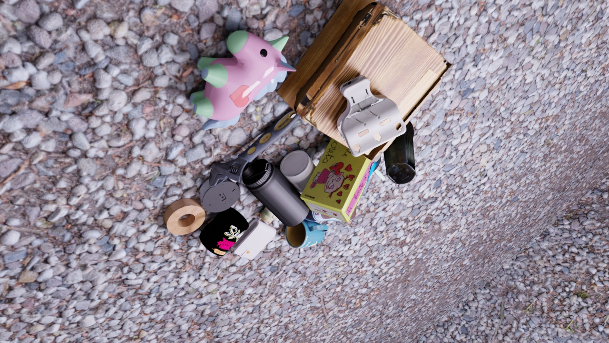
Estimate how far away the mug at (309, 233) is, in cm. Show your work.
Edge pixels: (287, 240), (327, 226)
Physical size across the view ≈ 12.7 cm
Size in the image = √((327 − 287)² + (240 − 226)²) = 42 px
Focal length ≈ 440 px
Depth = focal length × physical size / size in the image = 440 × 12.7 / 42 = 133.0 cm
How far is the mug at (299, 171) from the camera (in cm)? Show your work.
Edge pixels: (285, 155), (308, 180)
Physical size across the view ≈ 8.7 cm
Size in the image = √((308 − 285)² + (180 − 155)²) = 34 px
Depth = focal length × physical size / size in the image = 440 × 8.7 / 34 = 112.6 cm
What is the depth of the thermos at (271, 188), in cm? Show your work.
Edge pixels: (249, 164), (304, 219)
Physical size across the view ≈ 19.2 cm
Size in the image = √((304 − 249)² + (219 − 164)²) = 78 px
Depth = focal length × physical size / size in the image = 440 × 19.2 / 78 = 108.3 cm
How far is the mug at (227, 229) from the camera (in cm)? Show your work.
Edge pixels: (239, 212), (206, 249)
Physical size across the view ≈ 12.3 cm
Size in the image = √((239 − 206)² + (249 − 212)²) = 50 px
Depth = focal length × physical size / size in the image = 440 × 12.3 / 50 = 108.2 cm
